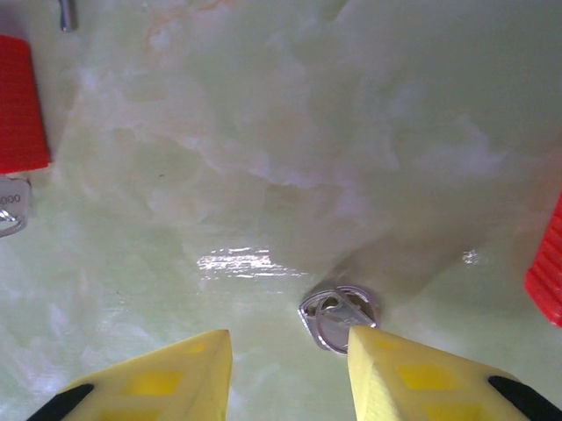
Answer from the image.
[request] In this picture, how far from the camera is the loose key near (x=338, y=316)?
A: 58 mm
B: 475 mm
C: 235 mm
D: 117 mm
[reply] D
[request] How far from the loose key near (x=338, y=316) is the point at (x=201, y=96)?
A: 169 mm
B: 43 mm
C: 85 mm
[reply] C
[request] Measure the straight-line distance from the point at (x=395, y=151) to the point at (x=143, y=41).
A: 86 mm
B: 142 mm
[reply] A
